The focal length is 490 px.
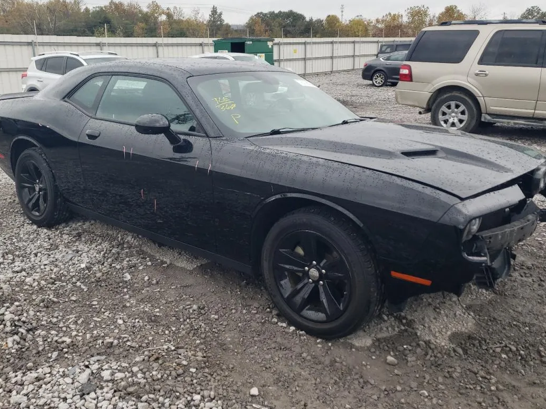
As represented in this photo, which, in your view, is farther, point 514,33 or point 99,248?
point 514,33

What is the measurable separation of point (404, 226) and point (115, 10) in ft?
150

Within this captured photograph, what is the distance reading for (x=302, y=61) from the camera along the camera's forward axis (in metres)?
26.5

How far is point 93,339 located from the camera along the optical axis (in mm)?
2969

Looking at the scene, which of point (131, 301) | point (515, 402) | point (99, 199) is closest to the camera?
point (515, 402)

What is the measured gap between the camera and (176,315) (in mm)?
3224

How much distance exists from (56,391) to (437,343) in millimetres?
2131

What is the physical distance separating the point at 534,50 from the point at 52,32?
95.3 ft

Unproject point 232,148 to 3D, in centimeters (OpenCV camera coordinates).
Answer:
(-26, -37, 315)

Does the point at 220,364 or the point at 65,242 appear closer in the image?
the point at 220,364

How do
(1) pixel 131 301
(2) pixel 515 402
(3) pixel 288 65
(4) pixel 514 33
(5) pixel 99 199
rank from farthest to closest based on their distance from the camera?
(3) pixel 288 65 > (4) pixel 514 33 > (5) pixel 99 199 > (1) pixel 131 301 > (2) pixel 515 402

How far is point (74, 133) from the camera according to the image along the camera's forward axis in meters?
4.07

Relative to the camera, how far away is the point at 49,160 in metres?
4.39

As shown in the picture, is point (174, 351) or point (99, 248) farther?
point (99, 248)

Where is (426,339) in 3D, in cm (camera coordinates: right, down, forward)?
(92, 81, 298)

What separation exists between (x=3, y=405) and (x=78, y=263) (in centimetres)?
165

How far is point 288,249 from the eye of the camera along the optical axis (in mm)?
2952

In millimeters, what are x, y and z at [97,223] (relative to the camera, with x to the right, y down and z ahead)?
(-1740, 190, 4790)

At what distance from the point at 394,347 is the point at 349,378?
1.30ft

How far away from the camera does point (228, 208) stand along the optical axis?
3.16 metres

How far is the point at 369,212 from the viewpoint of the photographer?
102 inches

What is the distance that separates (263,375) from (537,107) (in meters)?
7.55

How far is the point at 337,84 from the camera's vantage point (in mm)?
21632
